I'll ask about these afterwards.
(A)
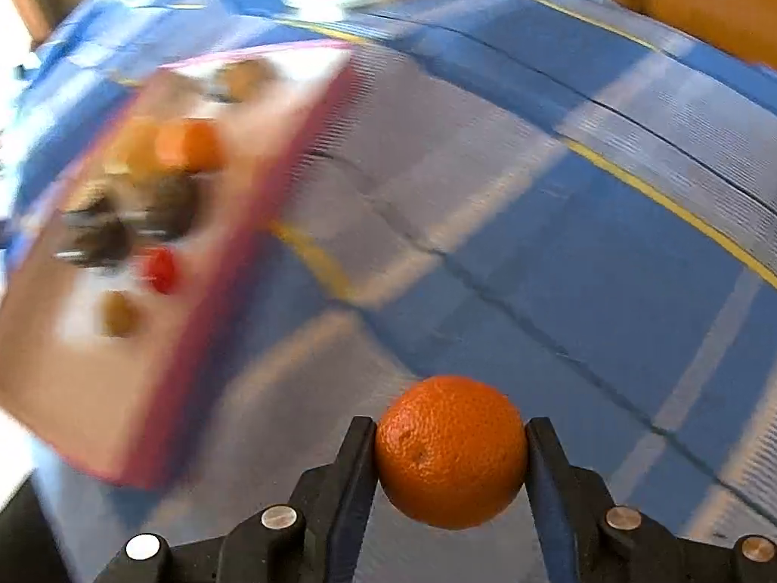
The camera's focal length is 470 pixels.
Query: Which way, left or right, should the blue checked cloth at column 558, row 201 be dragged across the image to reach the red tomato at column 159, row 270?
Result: Left.
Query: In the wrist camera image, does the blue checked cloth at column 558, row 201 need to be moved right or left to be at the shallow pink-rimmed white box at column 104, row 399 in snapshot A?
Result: Left.
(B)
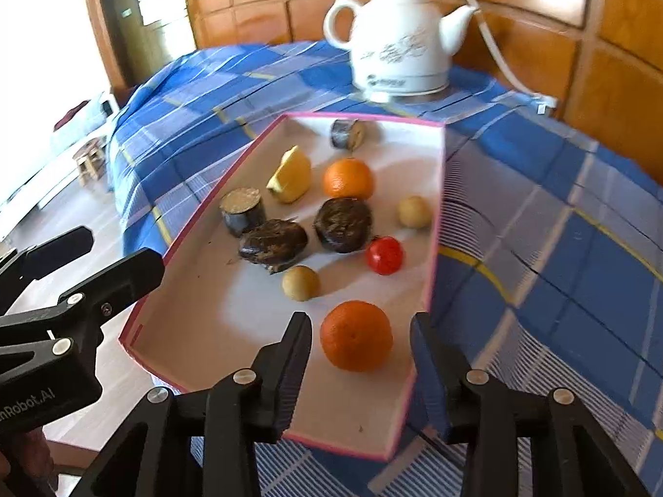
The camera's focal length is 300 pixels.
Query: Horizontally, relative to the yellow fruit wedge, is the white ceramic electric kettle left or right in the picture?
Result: Right.
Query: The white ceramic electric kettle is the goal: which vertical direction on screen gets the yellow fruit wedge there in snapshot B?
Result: Up.
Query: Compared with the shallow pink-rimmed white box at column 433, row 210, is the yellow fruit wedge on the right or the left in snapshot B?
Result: Left.
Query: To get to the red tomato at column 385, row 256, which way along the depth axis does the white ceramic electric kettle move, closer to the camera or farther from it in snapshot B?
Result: Closer.
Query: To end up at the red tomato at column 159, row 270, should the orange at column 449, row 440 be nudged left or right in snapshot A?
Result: Left.
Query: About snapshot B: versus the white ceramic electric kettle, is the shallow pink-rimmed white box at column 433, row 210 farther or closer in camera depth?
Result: Closer.
